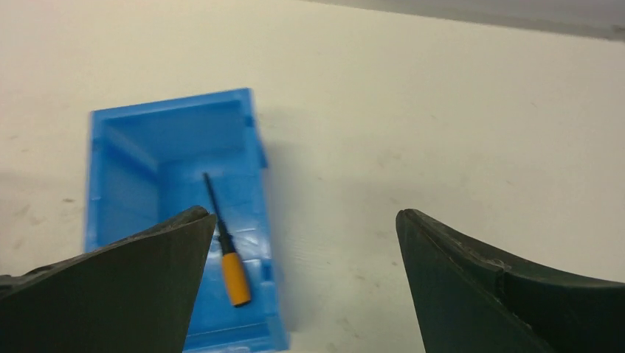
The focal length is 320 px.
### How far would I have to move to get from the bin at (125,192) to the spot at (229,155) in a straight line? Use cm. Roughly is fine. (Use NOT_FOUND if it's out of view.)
12

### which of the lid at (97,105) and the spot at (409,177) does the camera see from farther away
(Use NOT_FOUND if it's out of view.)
NOT_FOUND

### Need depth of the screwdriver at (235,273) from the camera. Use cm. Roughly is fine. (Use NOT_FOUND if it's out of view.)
34

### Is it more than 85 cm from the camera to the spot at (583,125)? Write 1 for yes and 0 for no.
0

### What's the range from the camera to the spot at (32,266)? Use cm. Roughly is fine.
36

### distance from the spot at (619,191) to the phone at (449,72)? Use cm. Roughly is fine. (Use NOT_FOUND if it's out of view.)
NOT_FOUND

